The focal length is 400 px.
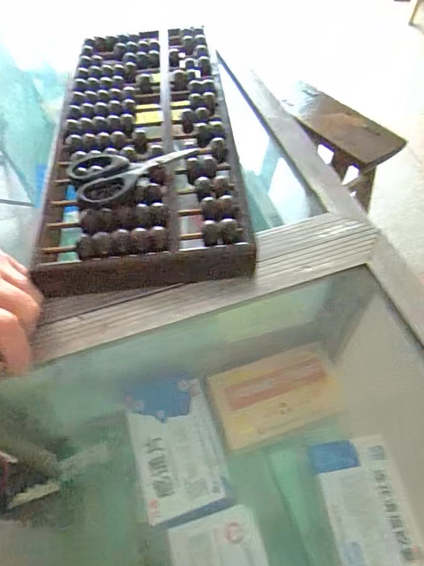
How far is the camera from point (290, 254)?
341 millimetres

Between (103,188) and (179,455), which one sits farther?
(179,455)

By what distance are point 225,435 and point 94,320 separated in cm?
21.5

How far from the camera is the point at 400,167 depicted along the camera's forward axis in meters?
1.620

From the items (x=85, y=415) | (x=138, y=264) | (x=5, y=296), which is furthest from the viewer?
(x=85, y=415)

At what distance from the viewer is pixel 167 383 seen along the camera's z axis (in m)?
0.439

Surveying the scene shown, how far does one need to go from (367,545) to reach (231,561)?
0.127 metres

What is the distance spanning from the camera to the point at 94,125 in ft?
1.321

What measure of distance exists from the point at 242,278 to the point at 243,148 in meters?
0.349

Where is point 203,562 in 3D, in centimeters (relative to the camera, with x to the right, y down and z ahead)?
(-0.8, 25.0, 35.5)

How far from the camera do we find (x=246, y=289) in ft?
1.057

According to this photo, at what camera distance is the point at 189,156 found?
368 millimetres

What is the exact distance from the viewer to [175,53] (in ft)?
1.638

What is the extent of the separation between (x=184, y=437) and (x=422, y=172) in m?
1.570

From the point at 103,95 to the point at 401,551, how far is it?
0.544 metres

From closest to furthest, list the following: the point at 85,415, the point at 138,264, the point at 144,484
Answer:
the point at 138,264, the point at 144,484, the point at 85,415

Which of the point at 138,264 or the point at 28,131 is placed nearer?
the point at 138,264

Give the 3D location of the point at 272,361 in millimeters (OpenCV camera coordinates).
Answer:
(74, 96, 481)

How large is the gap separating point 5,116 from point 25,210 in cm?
33.6

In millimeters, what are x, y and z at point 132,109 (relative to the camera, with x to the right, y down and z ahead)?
(-86, -186, 424)

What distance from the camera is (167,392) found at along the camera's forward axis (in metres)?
0.434

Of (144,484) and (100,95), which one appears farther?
(100,95)

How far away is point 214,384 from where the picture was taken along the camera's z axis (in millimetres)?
466
